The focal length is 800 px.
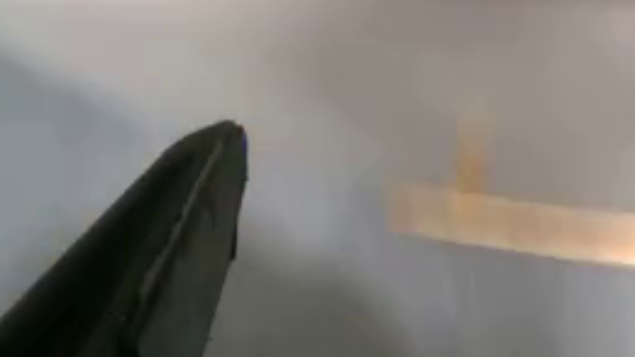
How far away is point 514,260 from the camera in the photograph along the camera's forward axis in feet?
2.18

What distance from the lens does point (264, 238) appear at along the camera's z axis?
28.92 inches

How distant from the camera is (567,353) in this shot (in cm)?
63.2

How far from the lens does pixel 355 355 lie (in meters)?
0.70

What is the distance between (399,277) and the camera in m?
0.69

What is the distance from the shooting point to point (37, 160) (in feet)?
2.64

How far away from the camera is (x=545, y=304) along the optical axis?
2.115ft
